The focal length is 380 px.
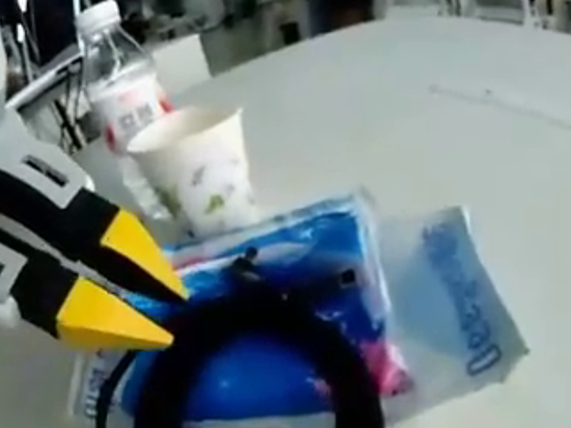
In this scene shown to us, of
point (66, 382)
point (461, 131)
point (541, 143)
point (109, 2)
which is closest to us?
point (66, 382)

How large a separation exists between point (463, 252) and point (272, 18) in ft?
15.50

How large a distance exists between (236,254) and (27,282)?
0.329 ft

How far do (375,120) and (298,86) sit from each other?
0.18 meters

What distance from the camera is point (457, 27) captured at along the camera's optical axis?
2.326ft

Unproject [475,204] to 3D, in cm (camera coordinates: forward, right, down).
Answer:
(21.8, 11.9, -0.9)

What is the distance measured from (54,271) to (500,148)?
0.30 m

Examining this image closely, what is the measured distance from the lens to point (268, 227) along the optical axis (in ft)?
0.68

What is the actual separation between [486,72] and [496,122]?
6.92 inches

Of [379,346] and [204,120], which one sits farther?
[204,120]

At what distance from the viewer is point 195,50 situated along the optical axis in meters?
1.92

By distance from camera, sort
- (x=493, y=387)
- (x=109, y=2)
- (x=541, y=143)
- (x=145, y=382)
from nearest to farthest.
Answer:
(x=493, y=387) < (x=145, y=382) < (x=109, y=2) < (x=541, y=143)

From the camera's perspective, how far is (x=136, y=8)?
396.6 cm

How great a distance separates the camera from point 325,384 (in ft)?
0.43

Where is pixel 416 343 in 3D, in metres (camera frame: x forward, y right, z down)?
(0.140, 0.053, 0.052)

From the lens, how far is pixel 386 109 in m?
0.37

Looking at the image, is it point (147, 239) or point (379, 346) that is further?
point (147, 239)

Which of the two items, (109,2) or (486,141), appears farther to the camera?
(486,141)

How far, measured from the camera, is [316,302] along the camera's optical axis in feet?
0.49

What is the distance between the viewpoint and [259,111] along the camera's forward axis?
0.45 metres

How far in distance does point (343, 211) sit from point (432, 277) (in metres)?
0.06

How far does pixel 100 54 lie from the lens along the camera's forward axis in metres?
0.23

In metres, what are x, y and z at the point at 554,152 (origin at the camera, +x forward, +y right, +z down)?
(0.247, 0.213, -0.059)
